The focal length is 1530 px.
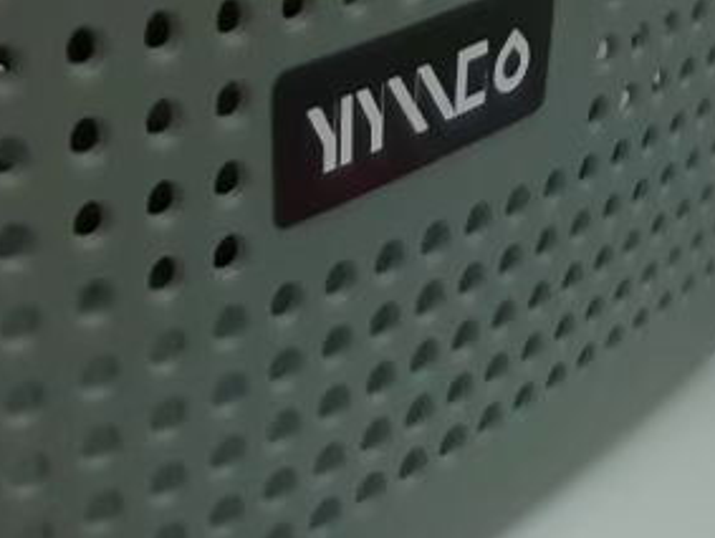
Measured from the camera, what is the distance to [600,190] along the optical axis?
0.871ft

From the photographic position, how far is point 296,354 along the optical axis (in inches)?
8.51

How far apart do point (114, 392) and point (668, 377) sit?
169 millimetres

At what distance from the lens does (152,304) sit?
192mm

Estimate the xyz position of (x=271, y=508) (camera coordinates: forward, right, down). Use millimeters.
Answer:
(226, -13, 35)

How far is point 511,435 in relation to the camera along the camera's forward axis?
10.77 inches

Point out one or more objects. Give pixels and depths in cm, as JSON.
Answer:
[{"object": "small black label", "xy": [420, 99], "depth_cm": 21.5}]

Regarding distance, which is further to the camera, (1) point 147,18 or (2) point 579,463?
(2) point 579,463

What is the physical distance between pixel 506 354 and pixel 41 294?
102mm

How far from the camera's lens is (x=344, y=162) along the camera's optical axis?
0.21 metres

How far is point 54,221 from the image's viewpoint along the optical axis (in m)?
0.18

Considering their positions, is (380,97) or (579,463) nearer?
(380,97)

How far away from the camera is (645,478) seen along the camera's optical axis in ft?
1.05

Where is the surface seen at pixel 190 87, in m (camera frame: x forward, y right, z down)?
(0.183, -0.019, -0.021)

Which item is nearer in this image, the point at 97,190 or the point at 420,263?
the point at 97,190

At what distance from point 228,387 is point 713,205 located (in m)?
0.14

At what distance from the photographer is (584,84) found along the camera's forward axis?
0.25 metres
